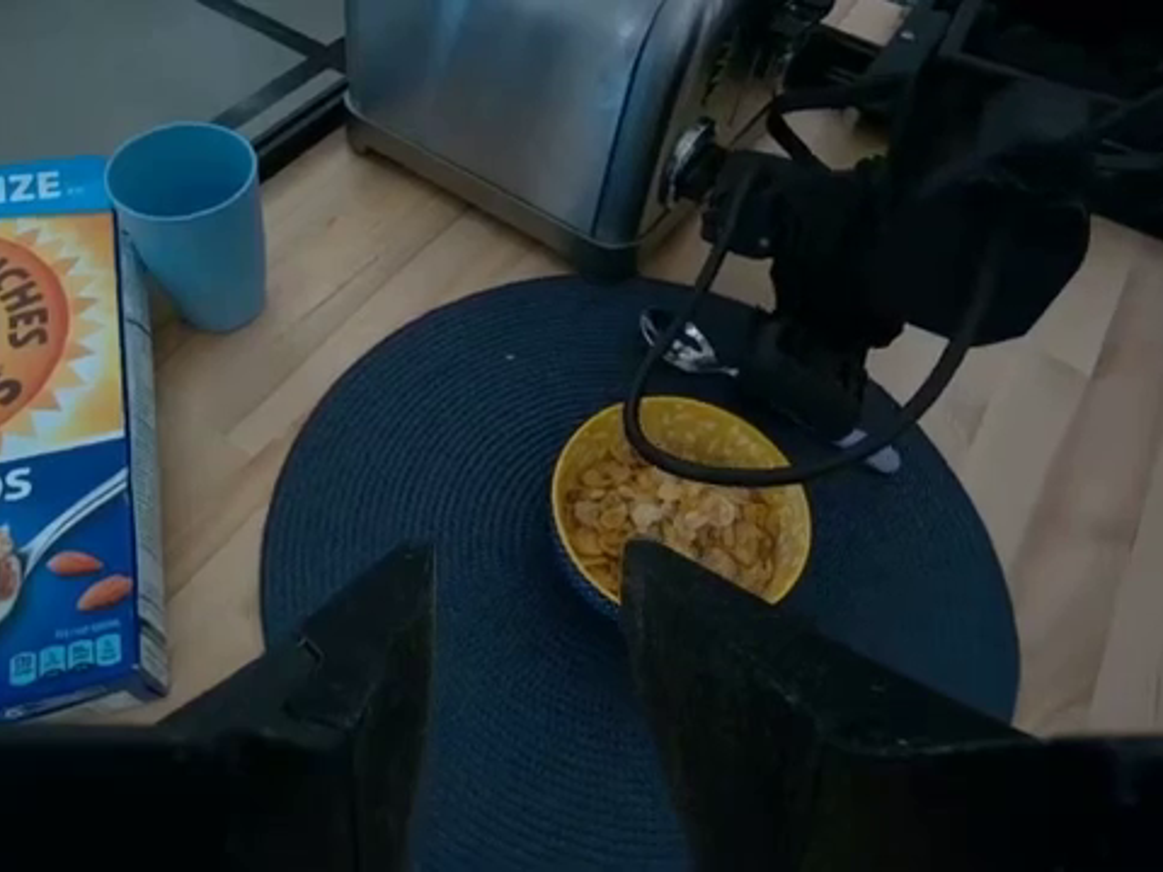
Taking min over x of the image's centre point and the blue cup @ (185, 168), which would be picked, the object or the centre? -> The object.
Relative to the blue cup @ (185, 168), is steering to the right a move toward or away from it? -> Away from.
